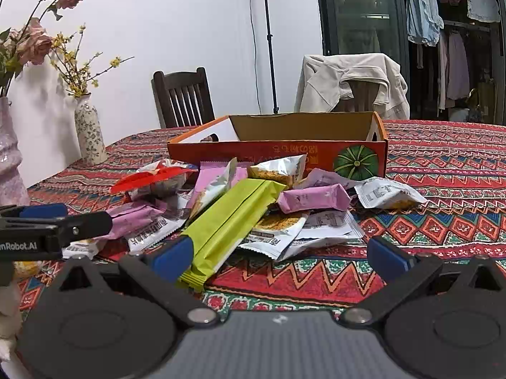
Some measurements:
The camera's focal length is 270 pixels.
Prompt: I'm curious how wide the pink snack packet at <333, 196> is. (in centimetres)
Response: roughly 2.1 centimetres

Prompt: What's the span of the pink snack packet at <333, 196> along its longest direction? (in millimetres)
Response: close to 69 millimetres

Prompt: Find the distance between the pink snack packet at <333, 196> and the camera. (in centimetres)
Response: About 25.1 centimetres from the camera.

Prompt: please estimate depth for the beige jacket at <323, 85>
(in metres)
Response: About 1.233 metres.

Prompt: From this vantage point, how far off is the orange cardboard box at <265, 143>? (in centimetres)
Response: Roughly 34.3 centimetres.

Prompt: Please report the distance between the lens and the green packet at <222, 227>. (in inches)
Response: Roughly 8.5 inches from the viewpoint.

